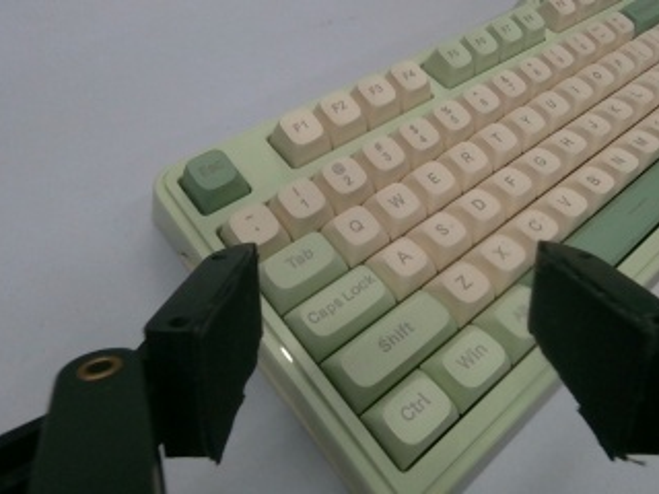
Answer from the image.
### Measure point (534, 71) to point (3, 184), straight line. In millimetres, please. Leave out the unit.
244

### Measure point (579, 336) to point (155, 97), straight line. In millimetres, please. Leave out the unit.
230

### Measure point (499, 295) to point (509, 455), straight line. In millimetres, please. Leave out the unit.
52

### is point (3, 184) more distant from the lens than point (499, 295)
yes

### closer to camera: point (579, 336) or point (309, 42)?
point (579, 336)

